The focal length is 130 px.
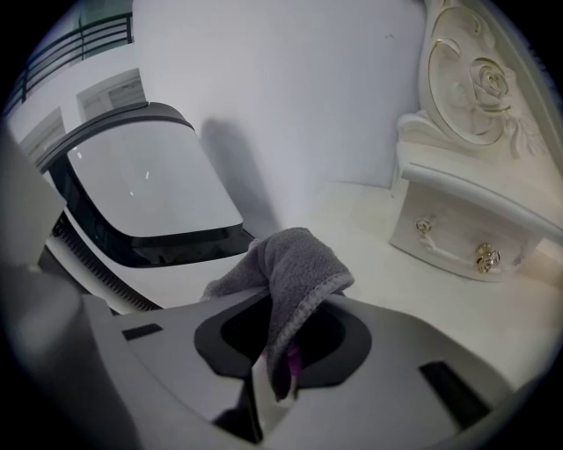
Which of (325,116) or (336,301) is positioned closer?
(336,301)

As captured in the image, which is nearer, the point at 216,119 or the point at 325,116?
the point at 325,116

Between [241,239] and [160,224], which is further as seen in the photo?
[241,239]

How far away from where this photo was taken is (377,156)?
0.186 meters

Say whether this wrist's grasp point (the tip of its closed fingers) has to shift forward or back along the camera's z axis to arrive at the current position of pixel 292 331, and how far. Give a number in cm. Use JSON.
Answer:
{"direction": "back", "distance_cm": 3.7}

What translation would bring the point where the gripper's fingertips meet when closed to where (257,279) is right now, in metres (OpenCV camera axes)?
(-0.016, -0.004, 0.007)

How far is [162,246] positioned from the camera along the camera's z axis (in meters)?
0.184

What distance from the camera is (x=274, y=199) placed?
1.378 feet

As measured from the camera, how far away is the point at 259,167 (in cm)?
37.3

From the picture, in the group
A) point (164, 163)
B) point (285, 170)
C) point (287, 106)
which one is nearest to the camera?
point (164, 163)

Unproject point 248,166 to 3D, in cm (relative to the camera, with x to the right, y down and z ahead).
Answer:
(-11.1, -18.4, 39.6)

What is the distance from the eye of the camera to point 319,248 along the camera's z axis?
0.094 meters

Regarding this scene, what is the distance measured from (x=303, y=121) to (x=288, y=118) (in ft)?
0.117

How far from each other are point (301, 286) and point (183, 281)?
25.8cm

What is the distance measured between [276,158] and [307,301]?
0.325 m

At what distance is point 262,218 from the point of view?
0.532 m

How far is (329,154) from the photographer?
0.777ft

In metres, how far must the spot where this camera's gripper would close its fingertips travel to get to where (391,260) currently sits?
0.116

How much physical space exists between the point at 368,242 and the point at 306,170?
0.710 ft

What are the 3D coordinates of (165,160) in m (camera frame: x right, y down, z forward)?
(-0.207, -0.113, 0.176)

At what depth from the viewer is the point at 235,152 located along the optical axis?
390 millimetres

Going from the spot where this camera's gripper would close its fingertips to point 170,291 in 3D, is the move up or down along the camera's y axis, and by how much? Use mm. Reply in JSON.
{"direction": "down", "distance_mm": 73}

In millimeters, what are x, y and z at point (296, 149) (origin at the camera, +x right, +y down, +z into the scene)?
(29, -165, 271)

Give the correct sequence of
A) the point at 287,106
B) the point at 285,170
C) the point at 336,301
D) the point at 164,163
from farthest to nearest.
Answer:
the point at 285,170, the point at 287,106, the point at 164,163, the point at 336,301

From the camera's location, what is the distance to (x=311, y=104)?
7.54 inches

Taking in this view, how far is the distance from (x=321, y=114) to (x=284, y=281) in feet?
0.886

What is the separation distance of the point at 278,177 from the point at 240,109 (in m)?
0.210
